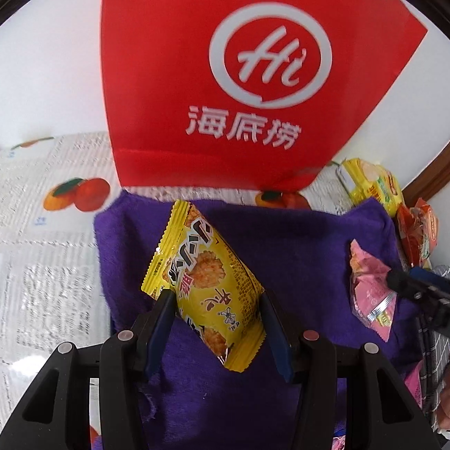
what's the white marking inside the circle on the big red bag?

the word "hi"

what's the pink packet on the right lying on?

the purple towel

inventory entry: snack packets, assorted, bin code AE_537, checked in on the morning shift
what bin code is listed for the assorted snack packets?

the bin code listed is AE_537.

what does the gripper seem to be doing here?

picking up or moving a snack packet

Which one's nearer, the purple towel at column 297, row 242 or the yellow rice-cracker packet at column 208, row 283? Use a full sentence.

The purple towel at column 297, row 242 and the yellow rice-cracker packet at column 208, row 283 differ in depth, and the closer of them is the yellow rice-cracker packet.

